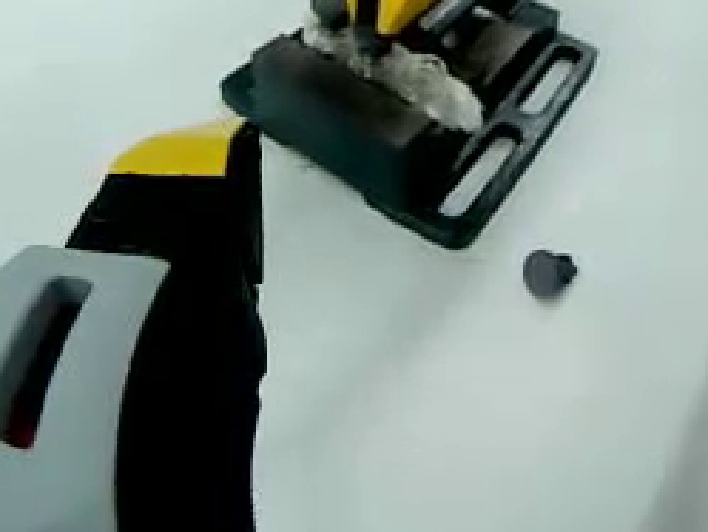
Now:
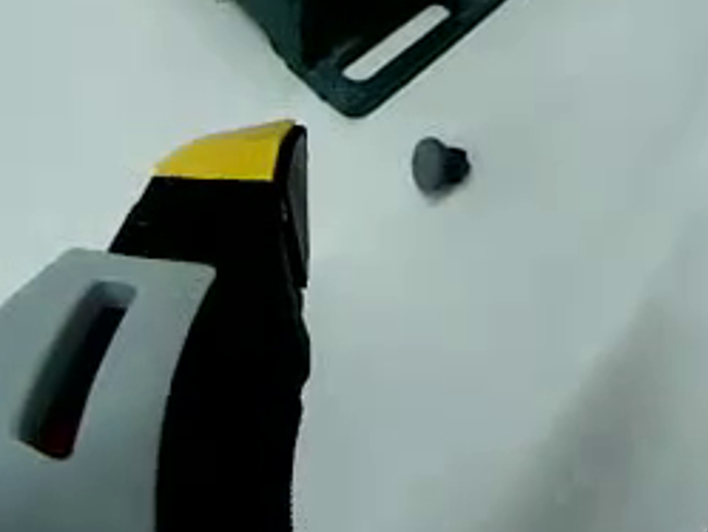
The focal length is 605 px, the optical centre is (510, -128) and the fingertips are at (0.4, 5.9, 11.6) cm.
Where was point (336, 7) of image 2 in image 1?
[430, 157]
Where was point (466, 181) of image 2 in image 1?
[574, 283]
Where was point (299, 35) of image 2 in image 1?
[400, 187]
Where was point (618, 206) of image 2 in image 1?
[703, 276]
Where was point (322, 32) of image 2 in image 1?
[423, 183]
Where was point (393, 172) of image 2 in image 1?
[507, 286]
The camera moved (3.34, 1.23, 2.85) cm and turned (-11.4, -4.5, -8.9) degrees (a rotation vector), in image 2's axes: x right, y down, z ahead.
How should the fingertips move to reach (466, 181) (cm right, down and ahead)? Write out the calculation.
Same point in image 1: (574, 283)
Lens distortion: significant, but it mostly cancels in the depth
Corrected for the turn = (574, 283) rotated by (11.4, 4.5, 8.9) degrees = (564, 136)
Parallax in x = 564 - 466 = 98 px
Pixels from centre = 564 - 510 = 54 px
Depth = (focal length * move right - pixels from centre * move ahead) / parallax = (605 * 3.34 - 54 * 2.85) / 98 = (2020.7 - 153.9) / 98 = 1866.8 / 98 = 19.0 cm
Right of the camera ~ -1.6 cm
Down from the camera ~ 10.7 cm
From the fingertips = (right, down, depth) - fingertips = (-1.6, 10.7, 19.0) - (0.4, 5.9, 11.6) = (-2.0, 4.8, 7.4) cm
Between the fingers? no
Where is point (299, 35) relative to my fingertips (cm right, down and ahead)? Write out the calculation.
Same point in image 1: (400, 187)
Lens distortion: significant, but it mostly cancels in the depth
Corrected for the turn = (400, 187) rotated by (11.4, 4.5, 8.9) degrees = (420, 29)
Parallax in x = 420 - 299 = 121 px
Pixels from centre = 420 - 510 = -90 px
Depth = (focal length * move right - pixels from centre * move ahead) / parallax = (605 * 3.34 - (-90) * 2.85) / 121 = (2020.7 - (-256.5)) / 121 = 2277.2 / 121 = 18.8 cm
Right of the camera ~ -7.0 cm
Down from the camera ~ 5.4 cm
From the fingertips = (right, down, depth) - fingertips = (-7.0, 5.4, 18.8) - (0.4, 5.9, 11.6) = (-7.4, -0.5, 7.2) cm
Between the fingers? no
